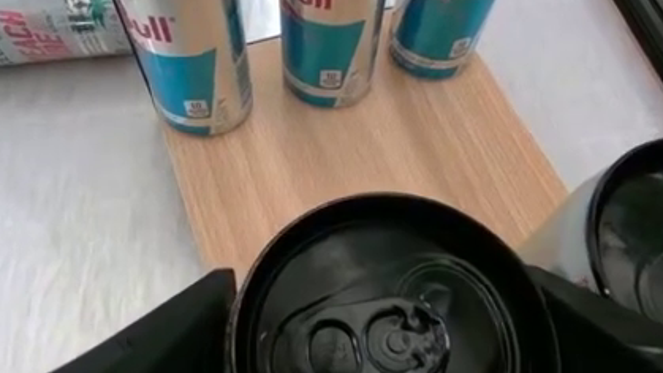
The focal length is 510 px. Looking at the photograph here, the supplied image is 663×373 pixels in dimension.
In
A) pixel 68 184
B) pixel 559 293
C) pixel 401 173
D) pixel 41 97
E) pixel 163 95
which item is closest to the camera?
pixel 559 293

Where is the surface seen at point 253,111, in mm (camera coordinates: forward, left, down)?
(296, 44, -42)

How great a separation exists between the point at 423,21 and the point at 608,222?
0.652 feet

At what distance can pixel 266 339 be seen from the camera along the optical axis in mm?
91

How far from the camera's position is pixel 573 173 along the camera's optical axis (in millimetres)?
342

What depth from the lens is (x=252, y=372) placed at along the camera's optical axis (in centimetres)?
8.7

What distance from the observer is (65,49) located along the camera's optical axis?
0.337 metres

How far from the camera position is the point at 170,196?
31.8 cm

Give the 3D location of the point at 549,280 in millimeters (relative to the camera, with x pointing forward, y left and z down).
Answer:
(97, -41, 18)

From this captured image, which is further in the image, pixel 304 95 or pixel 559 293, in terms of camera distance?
pixel 304 95

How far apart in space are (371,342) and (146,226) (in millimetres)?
247

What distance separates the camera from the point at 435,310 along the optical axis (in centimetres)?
9.3

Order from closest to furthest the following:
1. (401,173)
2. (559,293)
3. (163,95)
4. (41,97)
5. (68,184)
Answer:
(559,293) → (163,95) → (401,173) → (68,184) → (41,97)

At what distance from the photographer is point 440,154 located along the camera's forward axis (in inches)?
11.40

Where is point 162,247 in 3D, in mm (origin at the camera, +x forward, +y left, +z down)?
(301, 100, 36)

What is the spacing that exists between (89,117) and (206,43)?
15.9 cm

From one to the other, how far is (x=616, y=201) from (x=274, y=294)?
0.071 metres

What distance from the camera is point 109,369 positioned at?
0.207 feet

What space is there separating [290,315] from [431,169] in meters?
0.204

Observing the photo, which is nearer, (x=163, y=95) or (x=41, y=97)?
(x=163, y=95)

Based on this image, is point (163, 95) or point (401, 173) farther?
point (401, 173)

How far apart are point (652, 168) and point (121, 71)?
1.123ft

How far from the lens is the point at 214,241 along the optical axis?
0.257m
